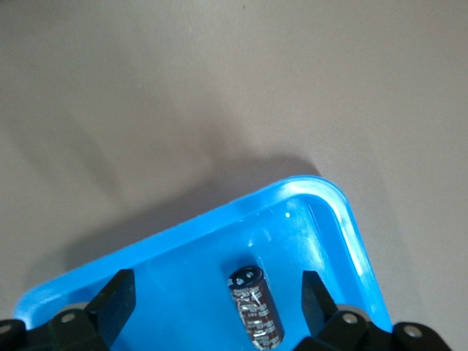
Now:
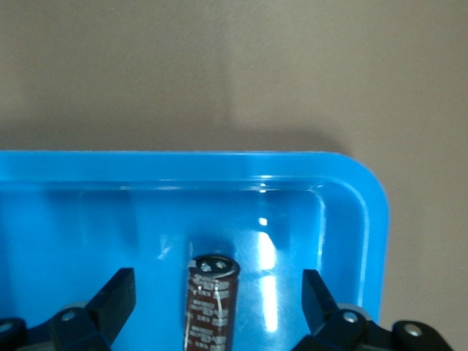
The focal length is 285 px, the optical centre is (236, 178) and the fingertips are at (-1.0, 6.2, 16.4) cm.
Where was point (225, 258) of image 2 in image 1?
[250, 267]
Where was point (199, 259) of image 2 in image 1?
[233, 277]
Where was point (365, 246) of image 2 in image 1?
[345, 237]
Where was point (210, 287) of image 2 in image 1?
[247, 294]
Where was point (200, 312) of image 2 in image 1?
[248, 311]
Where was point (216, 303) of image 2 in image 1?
[255, 302]
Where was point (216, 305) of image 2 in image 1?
[256, 303]
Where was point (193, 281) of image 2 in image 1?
[235, 294]
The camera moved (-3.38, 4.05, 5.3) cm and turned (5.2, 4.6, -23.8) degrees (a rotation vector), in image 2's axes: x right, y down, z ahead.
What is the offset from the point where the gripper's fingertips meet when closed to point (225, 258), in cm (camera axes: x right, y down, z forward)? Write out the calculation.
Match in image 1: (250, 267)
Lens distortion: small
Without the rotation = (250, 267) rotated by (-5.2, -4.6, 23.8) degrees = (184, 289)
Parallax in x = 184 − 225 = -41 px
Pixels from centre = 184 − 236 = -52 px
Depth = (focal length × move right − pixels from centre × move ahead) ÷ parallax = (285 × (-3.38) − (-52) × 5.3) ÷ (-41) = (-963.3 − (-275.6)) ÷ (-41) = -687.7 ÷ (-41) = 16.8 cm
Right of the camera = (x − centre x) × depth ÷ focal length = (225 − 236) × 16.8 ÷ 285 = -0.6 cm
Down from the camera = (y − centre y) × depth ÷ focal length = (258 − 178) × 16.8 ÷ 285 = 4.7 cm
From the fingertips = (right, down, depth) − fingertips = (-0.6, 4.7, 16.8) − (-1.0, 6.2, 16.4) = (0.4, -1.5, 0.4) cm
If I closed now, would that point be between the fingertips? maybe
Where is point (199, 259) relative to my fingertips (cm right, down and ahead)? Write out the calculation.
Match in image 1: (233, 277)
Lens distortion: small
Without the rotation = (233, 277) rotated by (-5.2, -4.6, 23.8) degrees = (163, 292)
Parallax in x = 163 − 199 = -36 px
Pixels from centre = 163 − 236 = -73 px
Depth = (focal length × move right − pixels from centre × move ahead) ÷ parallax = (285 × (-3.38) − (-73) × 5.3) ÷ (-36) = (-963.3 − (-386.9)) ÷ (-36) = -576.4 ÷ (-36) = 16.0 cm
Right of the camera = (x − centre x) × depth ÷ focal length = (199 − 236) × 16.0 ÷ 285 = -2.1 cm
Down from the camera = (y − centre y) × depth ÷ focal length = (259 − 178) × 16.0 ÷ 285 = 4.5 cm
From the fingertips = (right, down, depth) − fingertips = (-2.1, 4.5, 16.0) − (-1.0, 6.2, 16.4) = (-1.1, -1.7, -0.4) cm
If I closed now, would that point be between the fingertips? maybe
